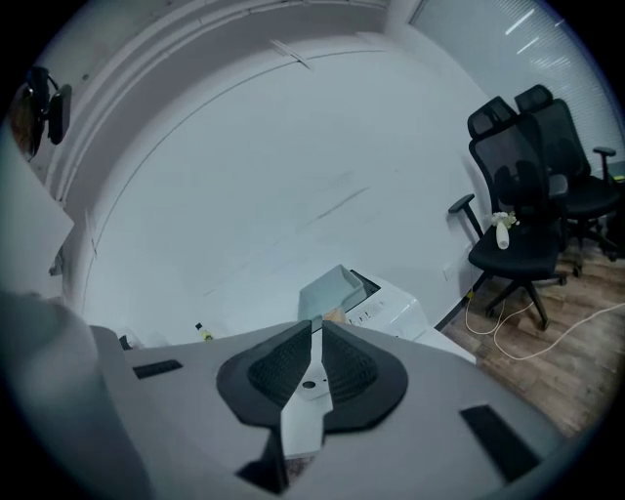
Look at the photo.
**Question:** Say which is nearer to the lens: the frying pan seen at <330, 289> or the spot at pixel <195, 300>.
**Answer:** Comparing how far the frying pan seen at <330, 289> and the spot at pixel <195, 300> are from the camera, the nearer is the frying pan seen at <330, 289>.

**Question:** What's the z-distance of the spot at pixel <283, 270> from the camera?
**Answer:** The spot at pixel <283, 270> is at a depth of 70.5 cm.

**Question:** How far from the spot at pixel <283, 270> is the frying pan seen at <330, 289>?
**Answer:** The distance from the frying pan seen at <330, 289> to the spot at pixel <283, 270> is 33.0 cm.

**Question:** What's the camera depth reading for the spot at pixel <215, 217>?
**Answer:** Measured from the camera, the spot at pixel <215, 217> is 66.8 cm away.

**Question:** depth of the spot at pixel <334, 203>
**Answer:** Along the camera's viewing axis, the spot at pixel <334, 203> is 69.7 cm out.

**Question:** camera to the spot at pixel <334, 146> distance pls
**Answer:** From the lens, the spot at pixel <334, 146> is about 68.3 cm away.

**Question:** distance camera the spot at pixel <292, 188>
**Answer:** From where the picture was taken, the spot at pixel <292, 188> is about 68.4 cm away.

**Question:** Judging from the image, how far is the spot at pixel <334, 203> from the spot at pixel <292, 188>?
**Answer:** The vector from the spot at pixel <334, 203> to the spot at pixel <292, 188> has a length of 21.6 cm.

